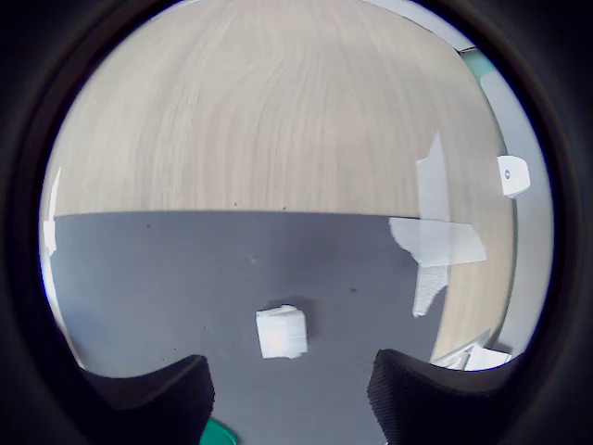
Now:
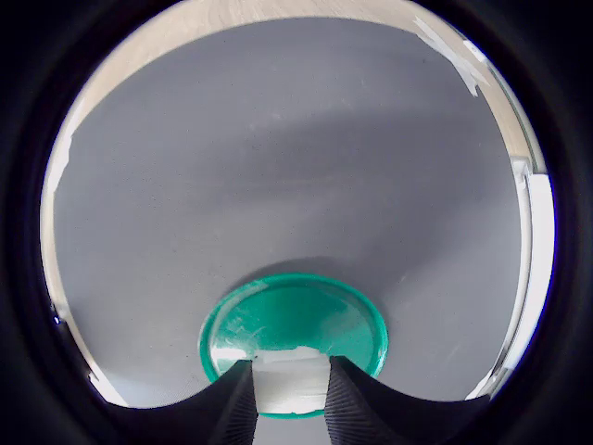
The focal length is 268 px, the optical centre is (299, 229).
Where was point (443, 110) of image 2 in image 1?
[329, 352]
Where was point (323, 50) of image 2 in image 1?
[217, 287]
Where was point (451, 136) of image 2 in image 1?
[323, 374]
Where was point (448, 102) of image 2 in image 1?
[348, 340]
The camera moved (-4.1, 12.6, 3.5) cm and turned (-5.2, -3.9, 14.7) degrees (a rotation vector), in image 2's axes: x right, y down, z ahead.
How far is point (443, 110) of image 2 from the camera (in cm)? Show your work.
Same point in image 1: (329, 352)
Lens distortion: too large to triangulate
Depth by eye ≈ 11.2 cm
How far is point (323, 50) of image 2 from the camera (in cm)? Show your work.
Same point in image 1: (217, 287)
Lens distortion: too large to triangulate
Depth by eye ≈ 10.5 cm
